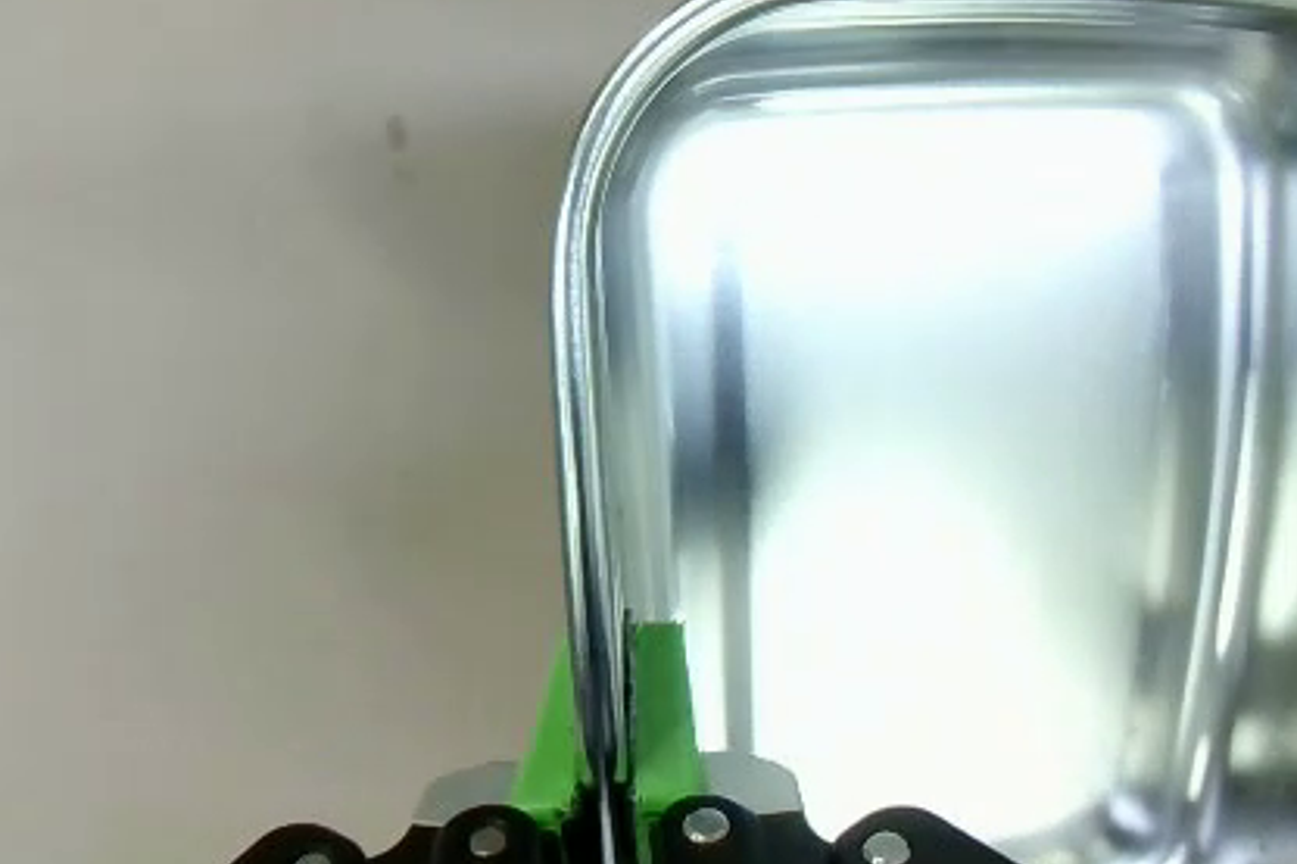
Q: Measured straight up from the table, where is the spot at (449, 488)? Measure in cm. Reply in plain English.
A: It's 0.0 centimetres up.
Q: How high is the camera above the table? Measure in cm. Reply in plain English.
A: The camera is at 34.1 centimetres.
